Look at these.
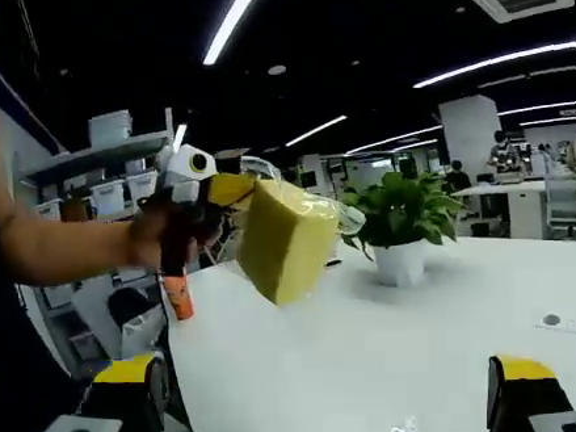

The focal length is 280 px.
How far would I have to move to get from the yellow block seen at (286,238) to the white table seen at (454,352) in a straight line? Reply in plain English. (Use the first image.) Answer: I get 15.5 inches.
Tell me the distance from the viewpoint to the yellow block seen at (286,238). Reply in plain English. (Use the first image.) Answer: Roughly 7.9 inches.
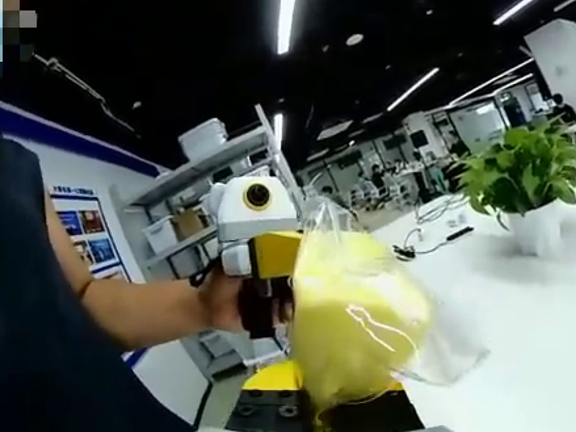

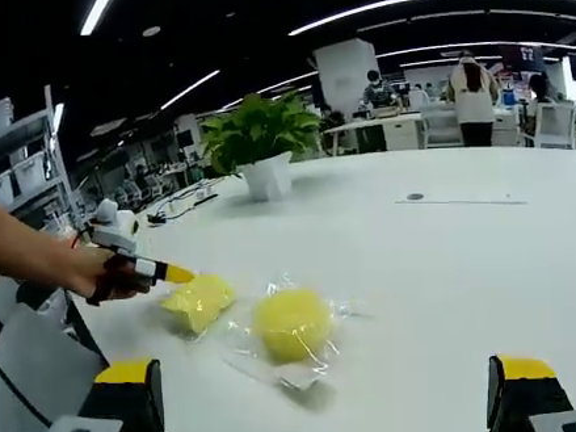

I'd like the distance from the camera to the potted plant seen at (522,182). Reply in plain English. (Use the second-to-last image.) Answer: It's 15.8 inches away.
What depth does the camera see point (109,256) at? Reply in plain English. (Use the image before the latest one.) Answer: Approximately 73.7 inches.
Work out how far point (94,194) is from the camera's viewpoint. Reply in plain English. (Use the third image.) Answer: 191.1 inches.
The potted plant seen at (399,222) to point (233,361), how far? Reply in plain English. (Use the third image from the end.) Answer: About 20.7 inches apart.
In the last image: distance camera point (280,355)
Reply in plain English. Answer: Approximately 10.2 inches.
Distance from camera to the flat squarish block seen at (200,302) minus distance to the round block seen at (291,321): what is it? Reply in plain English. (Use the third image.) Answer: Depth difference is 3.5 inches.
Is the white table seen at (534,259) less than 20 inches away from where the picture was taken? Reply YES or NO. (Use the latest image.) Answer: YES.
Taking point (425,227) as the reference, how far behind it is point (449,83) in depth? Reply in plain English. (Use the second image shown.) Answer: Depth difference is 137.2 inches.
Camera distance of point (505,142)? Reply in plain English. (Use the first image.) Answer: Depth: 124.3 inches.
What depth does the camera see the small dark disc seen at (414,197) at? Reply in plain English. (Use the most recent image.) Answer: About 22.2 inches from the camera.
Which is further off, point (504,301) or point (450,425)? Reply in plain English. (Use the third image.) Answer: Point (504,301) is farther.
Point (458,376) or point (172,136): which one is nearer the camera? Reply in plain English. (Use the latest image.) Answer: Point (458,376) is in front.
